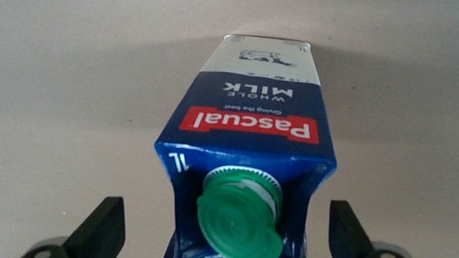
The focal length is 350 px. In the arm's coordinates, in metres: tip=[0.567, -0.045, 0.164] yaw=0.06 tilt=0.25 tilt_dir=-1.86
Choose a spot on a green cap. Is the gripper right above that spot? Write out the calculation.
Green cap: at (236, 223)
Where the gripper would land: (227, 219)
Offset right in the picture ≈ 0.010 m
Offset up in the picture ≈ 0.027 m
Picture right, in the arm's axes = (cos(yaw), sin(yaw)) = (cos(0.06), sin(0.06)) = (0.998, 0.060)
Picture up, in the arm's axes = (-sin(yaw), cos(yaw)) = (-0.060, 0.998)
Move = offset right × picture right + offset up × picture up = 0.010 × (0.998, 0.060) + 0.027 × (-0.060, 0.998) = (0.008, 0.028) m
New position = tip + move = (0.567, -0.045) + (0.008, 0.028) = (0.575, -0.017) m
Length of the move = √(0.008² + 0.028²) = 0.029 m
Lined up (within 0.02 m)? 0.029 ≥ 0.02, so no
